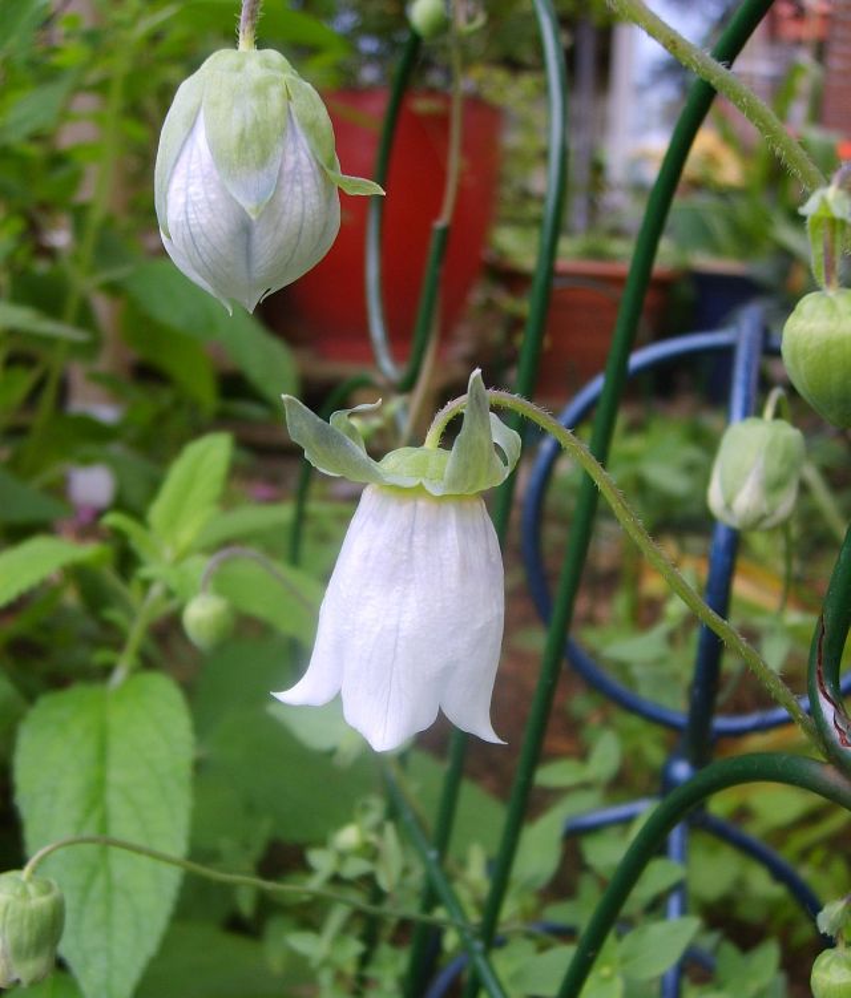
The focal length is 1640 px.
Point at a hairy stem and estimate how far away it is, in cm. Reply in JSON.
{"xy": [230, 879], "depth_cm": 21.1}
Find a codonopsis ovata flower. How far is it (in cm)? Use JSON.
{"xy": [410, 578], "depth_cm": 17.1}
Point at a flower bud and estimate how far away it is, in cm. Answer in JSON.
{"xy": [247, 177], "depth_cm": 17.0}
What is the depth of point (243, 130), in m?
0.17
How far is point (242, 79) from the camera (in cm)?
17.0
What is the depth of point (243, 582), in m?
0.30
